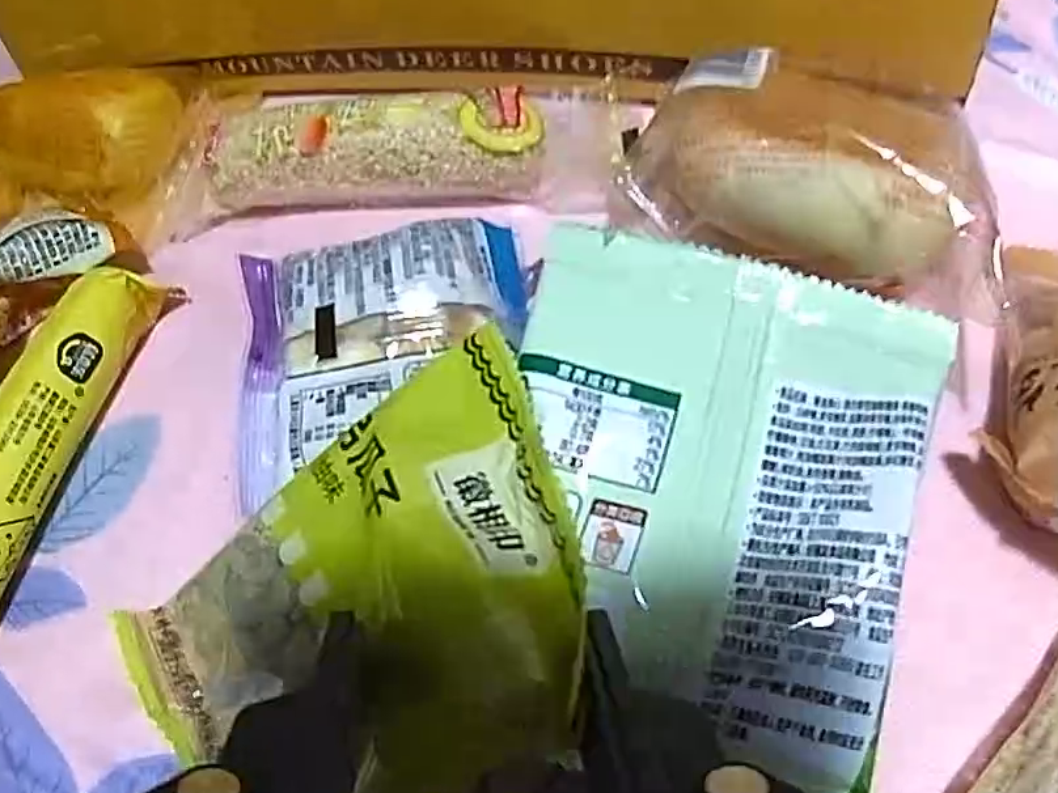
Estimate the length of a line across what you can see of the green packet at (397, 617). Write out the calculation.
Real size ≈ 5.9 cm
Edges: (288, 481), (511, 758)
Size in pixels = √((511 - 288)² + (758 - 481)²) = 356 px
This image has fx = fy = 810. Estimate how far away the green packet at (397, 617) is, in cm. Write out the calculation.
Distance from the camera = focal length · real size / size in pixels = 810 · 5.9 / 356 = 13.4 cm
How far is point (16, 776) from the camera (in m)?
0.148
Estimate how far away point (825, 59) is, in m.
0.183
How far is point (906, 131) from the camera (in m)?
0.151
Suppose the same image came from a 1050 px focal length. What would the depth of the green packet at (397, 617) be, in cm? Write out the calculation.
Distance from the camera = focal length · real size / size in pixels = 1050 · 5.9 / 356 = 17.4 cm
